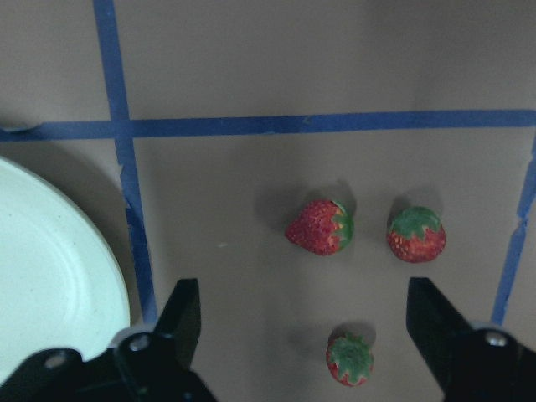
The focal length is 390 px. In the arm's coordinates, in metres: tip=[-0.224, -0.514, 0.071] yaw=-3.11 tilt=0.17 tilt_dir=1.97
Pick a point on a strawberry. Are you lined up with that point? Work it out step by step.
Strawberry: at (322, 229)
Going straight down, the gripper lands at: (289, 224)
Gap right in the picture ≈ 0.017 m
Gap up in the picture ≈ 0.002 m
Picture right, in the arm's axes = (cos(yaw), sin(yaw)) = (cos(-3.11), sin(-3.11)) = (-1.000, -0.032)
Picture up, in the arm's axes = (-sin(yaw), cos(yaw)) = (0.032, -1.000)
Move = gap right × picture right + gap up × picture up = 0.017 × (-1.000, -0.032) + 0.002 × (0.032, -1.000) = (-0.017, -0.003) m
Goal = tip + move = (-0.224, -0.514) + (-0.017, -0.003) = (-0.241, -0.517) m
Distance to move = √((-0.017)² + (-0.003)²) = 0.017 m
Lined up (within 0.02 m)? 0.017 < 0.02, so yes
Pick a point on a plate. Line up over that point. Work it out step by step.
Plate: at (64, 299)
Going straight down, the gripper lands at: (289, 224)
Gap right in the picture ≈ -0.136 m
Gap up in the picture ≈ -0.045 m
Picture right, in the arm's axes = (cos(yaw), sin(yaw)) = (cos(-3.11), sin(-3.11)) = (-1.000, -0.032)
Picture up, in the arm's axes = (-sin(yaw), cos(yaw)) = (0.032, -1.000)
Move = gap right × picture right + gap up × picture up = -0.136 × (-1.000, -0.032) + (-0.045) × (0.032, -1.000) = (0.135, 0.049) m
Goal = tip + move = (-0.224, -0.514) + (0.135, 0.049) = (-0.089, -0.465) m
Distance to move = √(0.135² + 0.049²) = 0.144 m
Lined up to begin with (within 0.02 m)? 0.144 ≥ 0.02, so no
